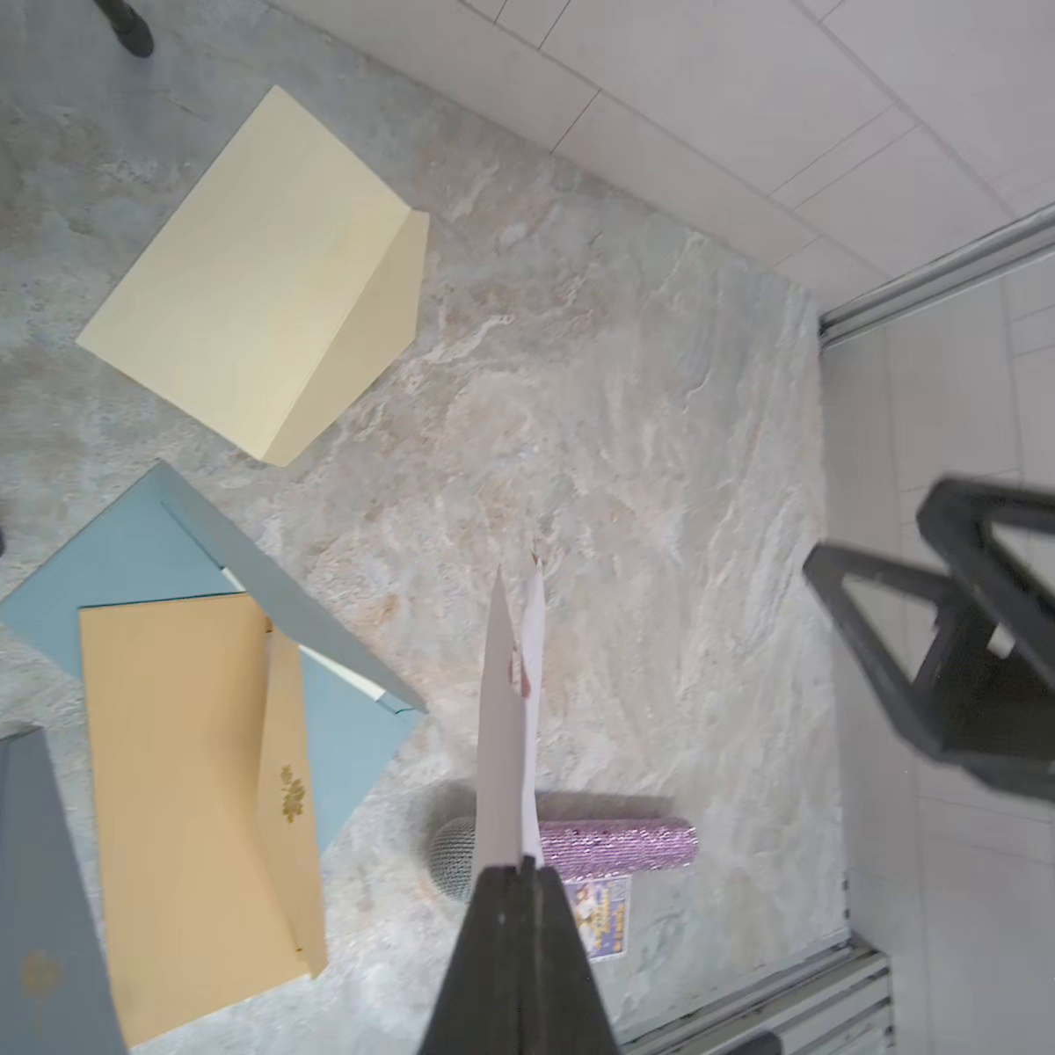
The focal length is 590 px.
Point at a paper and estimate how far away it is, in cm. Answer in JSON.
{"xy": [258, 316], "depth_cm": 37.3}
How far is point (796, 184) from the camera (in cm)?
54.7
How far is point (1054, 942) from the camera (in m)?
0.561
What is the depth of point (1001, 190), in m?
0.539
